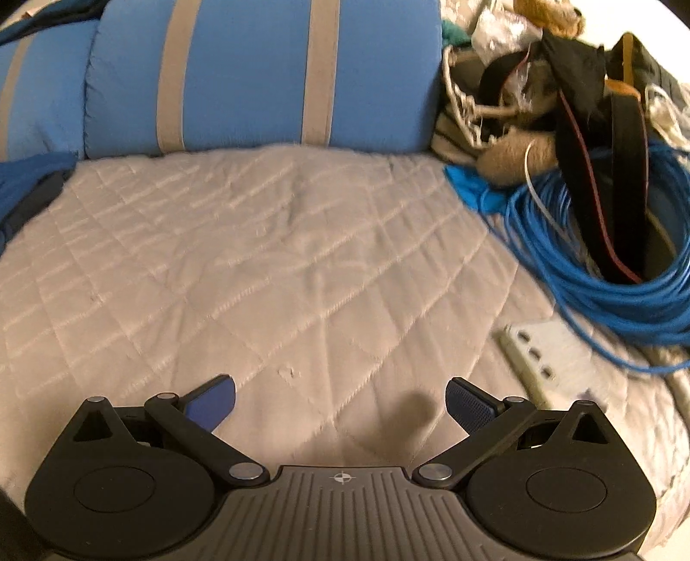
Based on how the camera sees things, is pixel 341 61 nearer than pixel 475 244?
No

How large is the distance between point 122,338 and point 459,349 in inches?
8.35

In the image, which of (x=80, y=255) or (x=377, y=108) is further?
(x=377, y=108)

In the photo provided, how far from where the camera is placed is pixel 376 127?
0.426 meters

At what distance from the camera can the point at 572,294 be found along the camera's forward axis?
24.6 centimetres

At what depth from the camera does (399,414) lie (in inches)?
6.07

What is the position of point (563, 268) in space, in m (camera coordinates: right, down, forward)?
(0.213, -0.031, 0.259)

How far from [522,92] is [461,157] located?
145 mm

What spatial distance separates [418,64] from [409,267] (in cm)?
35.9

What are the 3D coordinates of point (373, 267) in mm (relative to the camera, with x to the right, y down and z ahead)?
(23, -25, 246)

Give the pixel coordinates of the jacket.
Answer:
(26,185)

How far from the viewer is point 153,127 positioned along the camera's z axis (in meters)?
0.375

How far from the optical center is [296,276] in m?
0.229

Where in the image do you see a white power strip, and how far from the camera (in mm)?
(544, 353), 179 mm

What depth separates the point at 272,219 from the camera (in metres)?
0.296

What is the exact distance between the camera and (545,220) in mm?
303

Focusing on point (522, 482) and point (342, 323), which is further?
point (342, 323)

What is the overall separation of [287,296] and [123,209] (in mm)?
241

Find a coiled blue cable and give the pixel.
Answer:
(603, 267)

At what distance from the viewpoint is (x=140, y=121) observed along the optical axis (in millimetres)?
364
